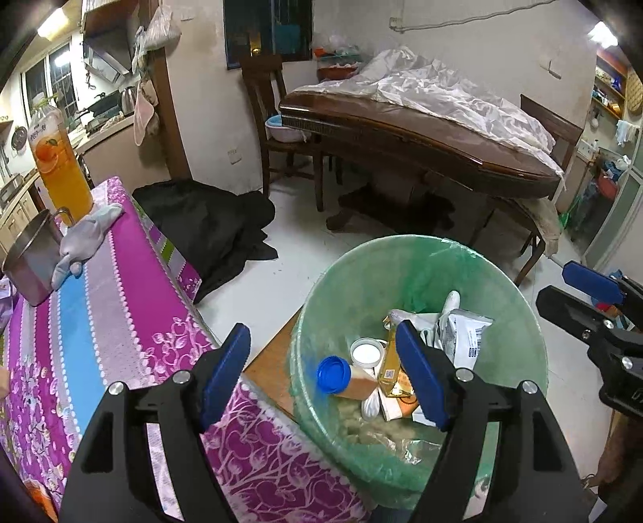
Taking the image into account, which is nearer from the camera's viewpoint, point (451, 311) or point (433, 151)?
point (451, 311)

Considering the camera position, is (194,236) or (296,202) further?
(296,202)

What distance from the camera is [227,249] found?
3.768 ft

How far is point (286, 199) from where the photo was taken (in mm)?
1615

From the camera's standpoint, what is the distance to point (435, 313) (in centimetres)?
28.4

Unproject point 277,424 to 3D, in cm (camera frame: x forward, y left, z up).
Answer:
(14.1, 3.2, -10.8)

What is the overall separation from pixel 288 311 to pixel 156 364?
913 mm

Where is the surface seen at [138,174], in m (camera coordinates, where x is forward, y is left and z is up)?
(1.144, 1.166, 0.573)

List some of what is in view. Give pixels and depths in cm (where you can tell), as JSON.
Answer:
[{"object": "blue cap", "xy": [334, 374], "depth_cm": 23.6}, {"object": "white lid", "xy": [366, 353], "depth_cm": 29.1}, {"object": "yellow wrapper", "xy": [396, 378], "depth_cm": 26.1}, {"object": "grey glove", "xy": [84, 241]}, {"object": "steel pot", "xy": [32, 258]}, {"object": "wooden dining table", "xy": [422, 133], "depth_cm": 46.4}]

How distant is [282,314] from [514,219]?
1.190 meters

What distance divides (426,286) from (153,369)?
12.18 inches

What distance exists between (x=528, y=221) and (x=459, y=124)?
654 mm

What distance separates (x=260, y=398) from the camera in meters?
0.154

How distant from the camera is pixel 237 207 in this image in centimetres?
134.9

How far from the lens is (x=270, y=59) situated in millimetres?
1117

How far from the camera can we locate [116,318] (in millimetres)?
182

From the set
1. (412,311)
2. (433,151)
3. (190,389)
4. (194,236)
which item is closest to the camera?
(190,389)

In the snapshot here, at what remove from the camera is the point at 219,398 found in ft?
0.237
